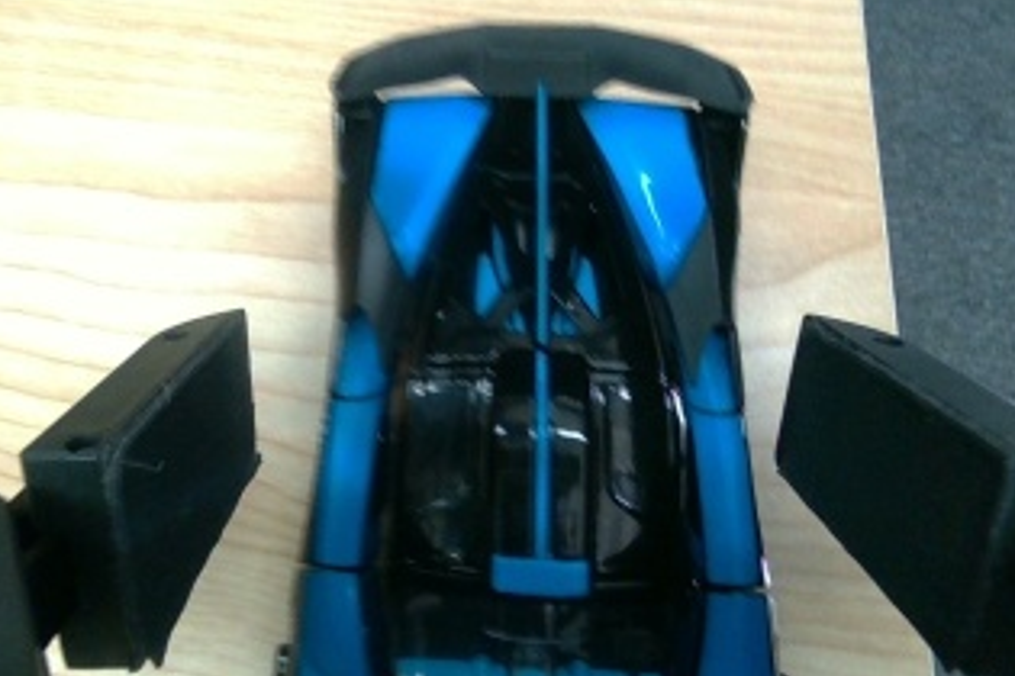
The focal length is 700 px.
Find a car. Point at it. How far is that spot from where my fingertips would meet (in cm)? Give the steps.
Where the fingertips would meet: at (502, 362), depth ≈ 11.2 cm
Car: at (536, 568), depth ≈ 8.1 cm
Ahead = object depth − fingertip depth = 8.1 − 11.2 = -3.1 cm
Right of the fingertips ≈ 0.2 cm
Down from the fingertips ≈ 2.2 cm
Straight-line distance = √(ahead² + right² + down²) = √((-3.1)² + 0.2² + 2.2²) = 3.8 cm
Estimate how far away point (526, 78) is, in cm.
9.7
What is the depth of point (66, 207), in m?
0.147
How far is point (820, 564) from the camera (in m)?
0.116
